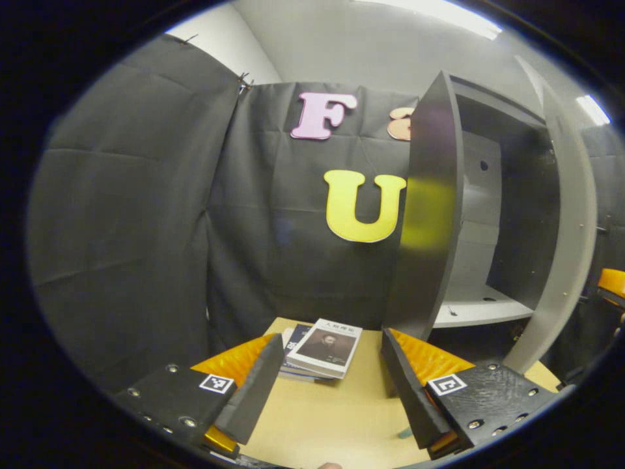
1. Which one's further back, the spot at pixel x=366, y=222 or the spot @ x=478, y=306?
It would be the spot at pixel x=366, y=222.
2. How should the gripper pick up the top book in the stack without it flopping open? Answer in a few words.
Grip it firmly, cover and pages together.
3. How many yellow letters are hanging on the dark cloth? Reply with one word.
One
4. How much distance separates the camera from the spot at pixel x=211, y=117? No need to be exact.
86 centimeters.
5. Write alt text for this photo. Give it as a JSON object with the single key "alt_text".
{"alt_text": "Fisheye view past two gripper jaws of books on a light wooden table, with colourful letters on a black cloth backdrop and an open cabinet to the right."}
